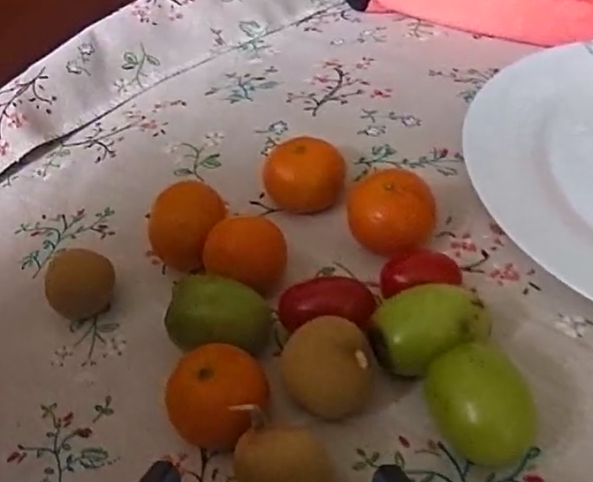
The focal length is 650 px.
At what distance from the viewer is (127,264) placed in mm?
264

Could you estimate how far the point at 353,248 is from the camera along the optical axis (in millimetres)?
245

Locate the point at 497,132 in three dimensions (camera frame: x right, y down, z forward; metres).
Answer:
(0.084, -0.047, 0.267)

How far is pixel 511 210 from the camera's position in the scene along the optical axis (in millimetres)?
229

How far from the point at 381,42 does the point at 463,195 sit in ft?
0.484

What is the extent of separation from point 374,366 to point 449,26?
0.248 meters

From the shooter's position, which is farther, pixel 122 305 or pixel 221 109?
pixel 221 109

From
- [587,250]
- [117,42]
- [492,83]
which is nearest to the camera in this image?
[587,250]

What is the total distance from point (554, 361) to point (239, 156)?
0.564 feet

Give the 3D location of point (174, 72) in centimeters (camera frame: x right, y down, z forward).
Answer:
(-7.3, -10.3, 38.8)

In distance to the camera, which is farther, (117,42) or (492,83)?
(117,42)

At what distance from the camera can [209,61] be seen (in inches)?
15.59

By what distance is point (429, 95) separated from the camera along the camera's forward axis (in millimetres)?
319

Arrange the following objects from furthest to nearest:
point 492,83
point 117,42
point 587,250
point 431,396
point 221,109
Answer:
point 117,42, point 221,109, point 492,83, point 587,250, point 431,396

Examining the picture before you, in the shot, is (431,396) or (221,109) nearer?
(431,396)

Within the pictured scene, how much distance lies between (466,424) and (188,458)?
0.282ft

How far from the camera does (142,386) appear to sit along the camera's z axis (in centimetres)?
21.8

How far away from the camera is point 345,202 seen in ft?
0.870

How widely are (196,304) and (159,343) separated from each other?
0.033 meters

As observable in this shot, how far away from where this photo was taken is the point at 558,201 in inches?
9.37

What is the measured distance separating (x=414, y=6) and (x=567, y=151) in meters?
0.162

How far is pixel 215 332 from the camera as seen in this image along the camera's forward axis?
0.673 ft

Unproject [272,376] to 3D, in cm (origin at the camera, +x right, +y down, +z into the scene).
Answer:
(-0.8, 4.4, 21.0)
